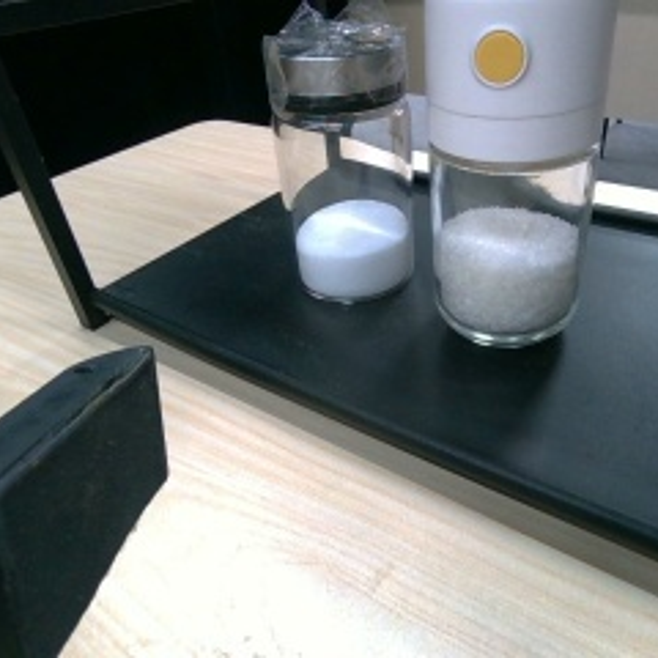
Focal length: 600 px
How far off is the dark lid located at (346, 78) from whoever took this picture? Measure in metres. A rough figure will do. 0.22 metres.
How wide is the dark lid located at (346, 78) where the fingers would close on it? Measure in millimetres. 28 millimetres.
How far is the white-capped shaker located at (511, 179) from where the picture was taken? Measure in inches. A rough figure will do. 8 inches.
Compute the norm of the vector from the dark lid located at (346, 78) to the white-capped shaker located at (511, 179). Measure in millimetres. 75 millimetres.
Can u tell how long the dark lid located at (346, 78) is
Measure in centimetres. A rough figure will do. 5 centimetres.
